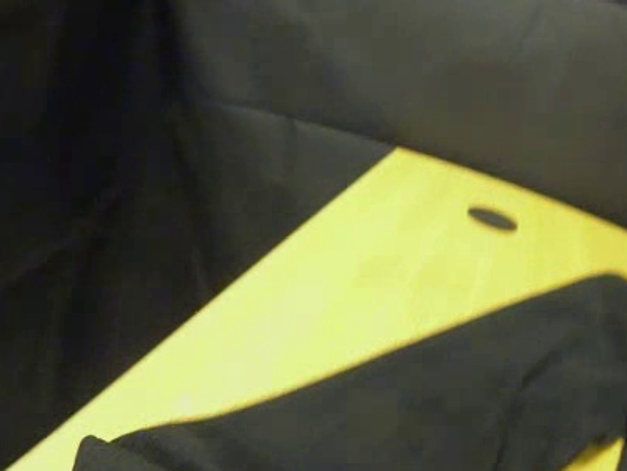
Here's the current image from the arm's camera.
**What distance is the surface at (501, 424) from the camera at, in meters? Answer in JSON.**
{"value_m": 0.22}

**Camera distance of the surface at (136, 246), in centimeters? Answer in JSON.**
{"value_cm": 78}

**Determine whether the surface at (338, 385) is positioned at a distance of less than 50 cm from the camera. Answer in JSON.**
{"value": true}

